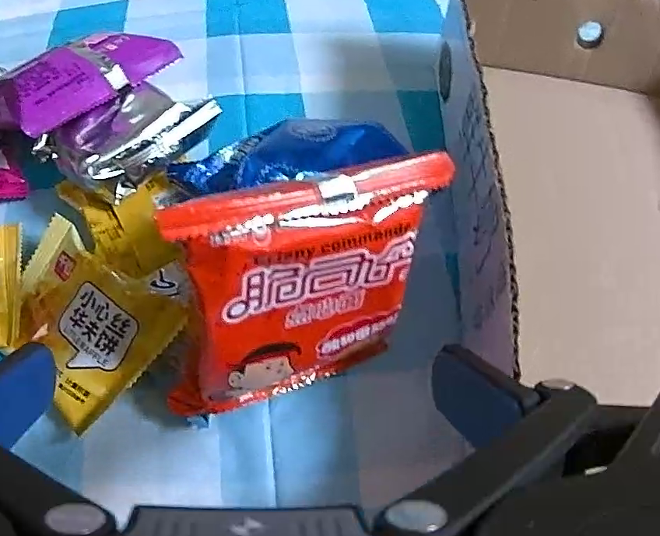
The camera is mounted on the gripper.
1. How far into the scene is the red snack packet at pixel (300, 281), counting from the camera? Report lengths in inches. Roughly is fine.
The depth is 7 inches.
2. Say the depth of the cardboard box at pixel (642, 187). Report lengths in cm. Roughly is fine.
Around 29 centimeters.
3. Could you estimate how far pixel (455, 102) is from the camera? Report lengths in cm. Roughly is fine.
It's roughly 28 centimeters from the lens.
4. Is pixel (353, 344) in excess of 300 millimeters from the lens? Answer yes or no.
no
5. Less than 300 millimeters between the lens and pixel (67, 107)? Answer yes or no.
yes
